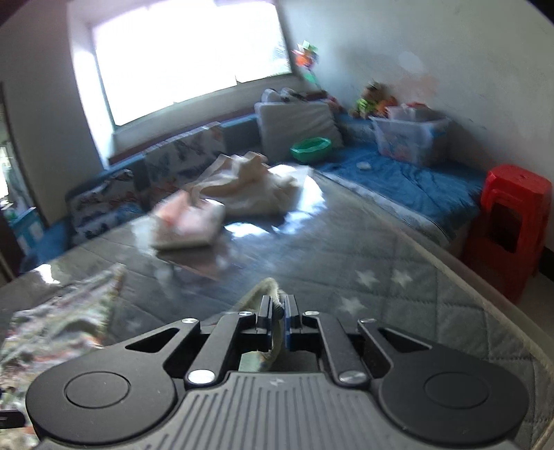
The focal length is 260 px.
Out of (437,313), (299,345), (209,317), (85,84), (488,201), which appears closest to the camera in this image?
(299,345)

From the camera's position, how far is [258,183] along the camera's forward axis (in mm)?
469

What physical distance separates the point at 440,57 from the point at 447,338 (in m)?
1.51

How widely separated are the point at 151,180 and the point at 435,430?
6.386 ft

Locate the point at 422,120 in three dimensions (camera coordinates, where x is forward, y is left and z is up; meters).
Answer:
(1.124, -0.787, 0.644)

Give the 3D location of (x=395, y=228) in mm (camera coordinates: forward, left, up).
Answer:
(309, -153, 14)

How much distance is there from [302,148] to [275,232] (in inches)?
58.11

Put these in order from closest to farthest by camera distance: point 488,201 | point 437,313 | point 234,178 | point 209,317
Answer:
point 437,313 → point 209,317 → point 234,178 → point 488,201

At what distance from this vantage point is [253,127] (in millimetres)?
1836

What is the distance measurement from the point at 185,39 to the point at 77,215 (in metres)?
2.09

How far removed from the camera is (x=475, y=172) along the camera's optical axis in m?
1.01

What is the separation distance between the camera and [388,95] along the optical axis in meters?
1.46

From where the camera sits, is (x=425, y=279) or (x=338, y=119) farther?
(x=338, y=119)

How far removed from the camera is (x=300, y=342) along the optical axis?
9.0 cm

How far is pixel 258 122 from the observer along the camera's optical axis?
1.83m

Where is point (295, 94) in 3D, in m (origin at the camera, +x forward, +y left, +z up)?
(1.898, -0.150, 1.210)

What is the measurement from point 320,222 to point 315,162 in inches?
51.15

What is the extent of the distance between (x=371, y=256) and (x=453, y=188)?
975 millimetres

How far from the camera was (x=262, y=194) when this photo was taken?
433mm

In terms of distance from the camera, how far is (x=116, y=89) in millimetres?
1978

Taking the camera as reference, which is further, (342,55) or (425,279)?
(342,55)

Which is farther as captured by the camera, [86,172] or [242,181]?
[86,172]

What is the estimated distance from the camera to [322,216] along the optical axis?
37.8 centimetres
